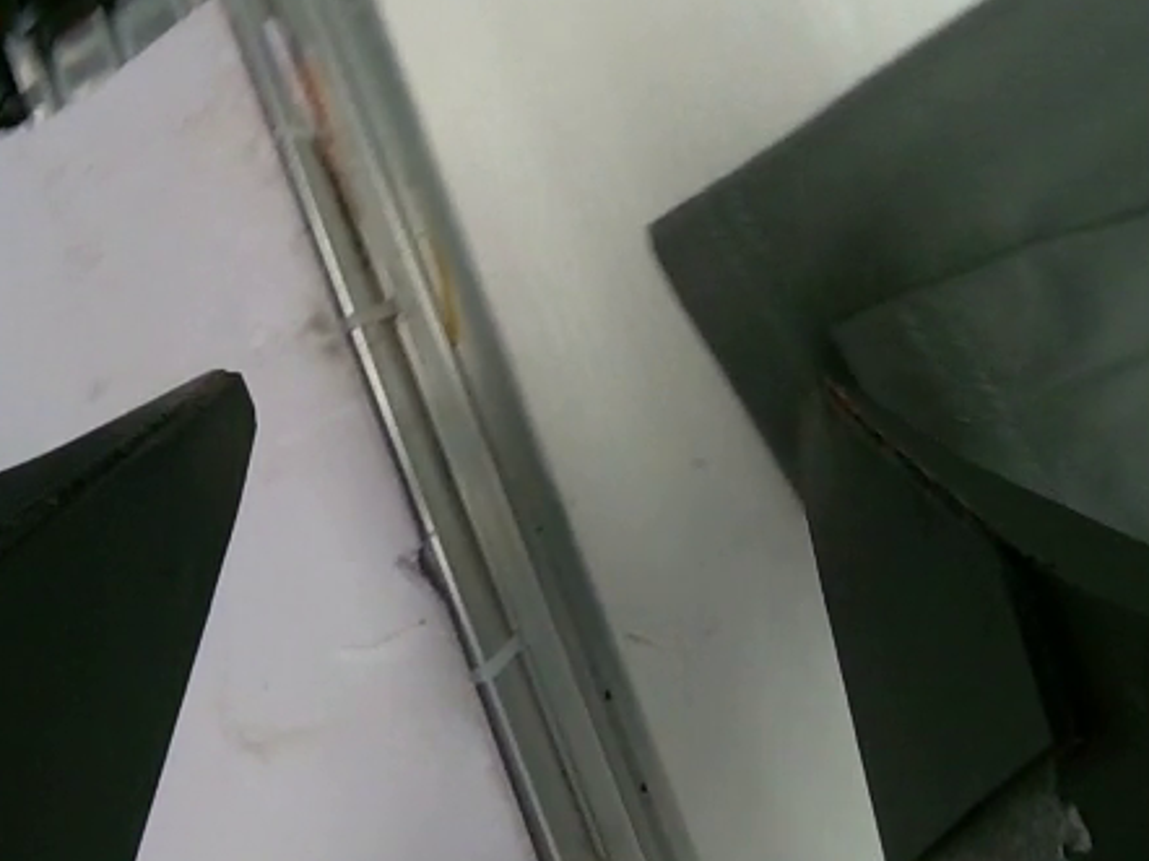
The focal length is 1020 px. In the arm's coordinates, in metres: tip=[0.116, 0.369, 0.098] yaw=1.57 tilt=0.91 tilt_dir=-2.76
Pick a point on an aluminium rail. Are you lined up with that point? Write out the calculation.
Aluminium rail: at (357, 245)
Going straight down, the gripper lands at: (700, 339)
Gap right in the image ≈ -0.094 m
Gap up in the image ≈ 0.019 m
Image right, in the arm's axes = (cos(yaw), sin(yaw)) = (cos(1.57), sin(1.57)) = (0.001, 1.000)
Image up, in the arm's axes = (-sin(yaw), cos(yaw)) = (-1.000, 0.001)
Move = gap right × image right + gap up × image up = -0.094 × (0.001, 1.000) + 0.019 × (-1.000, 0.001) = (-0.019, -0.094) m
New position = tip + move = (0.116, 0.369) + (-0.019, -0.094) = (0.097, 0.275) m
Distance to move = √((-0.019)² + (-0.094)²) = 0.096 m
Lined up (within 0.02 m)? 0.096 ≥ 0.02, so no
